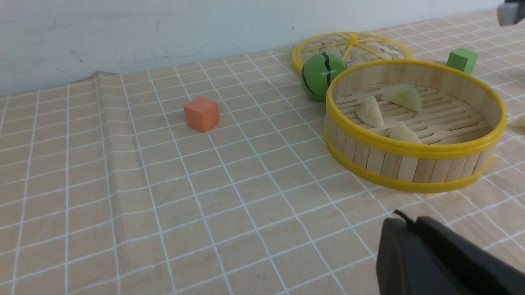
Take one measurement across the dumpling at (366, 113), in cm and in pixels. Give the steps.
Real size ≈ 2.9 cm
Edges: (358, 117), (379, 109)
Size in the image = sqrt((379 - 358)^2 + (117 - 109)^2) = 22 px
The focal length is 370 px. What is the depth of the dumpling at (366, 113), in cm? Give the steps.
Depth = focal length * real size / size in the image = 370 * 2.9 / 22 = 48.8 cm
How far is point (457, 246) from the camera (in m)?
0.096
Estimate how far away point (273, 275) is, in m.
0.361
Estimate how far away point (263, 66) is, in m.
0.721
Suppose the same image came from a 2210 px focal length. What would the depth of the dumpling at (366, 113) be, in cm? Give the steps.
Depth = focal length * real size / size in the image = 2210 * 2.9 / 22 = 291.3 cm
